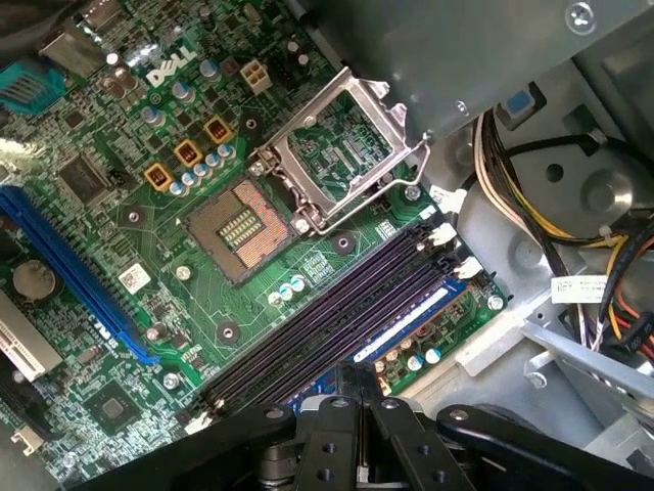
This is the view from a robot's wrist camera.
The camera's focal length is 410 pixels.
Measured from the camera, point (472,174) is 21 cm away.
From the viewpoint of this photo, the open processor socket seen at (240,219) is 20 cm away.
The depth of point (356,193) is 19 cm.
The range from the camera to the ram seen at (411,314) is 19 cm.
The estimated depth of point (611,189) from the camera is 22 cm.
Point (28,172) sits 20 cm from the camera.
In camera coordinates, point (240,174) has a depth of 20 cm.
